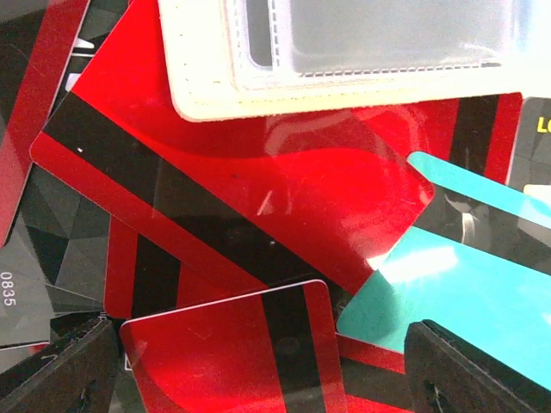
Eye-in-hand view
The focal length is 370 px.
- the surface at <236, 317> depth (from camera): 9.6 cm
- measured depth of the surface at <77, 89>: 7.9 cm
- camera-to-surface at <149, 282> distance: 9.2 cm
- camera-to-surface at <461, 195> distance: 10.2 cm
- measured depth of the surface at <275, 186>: 9.2 cm
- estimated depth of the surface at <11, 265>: 8.6 cm
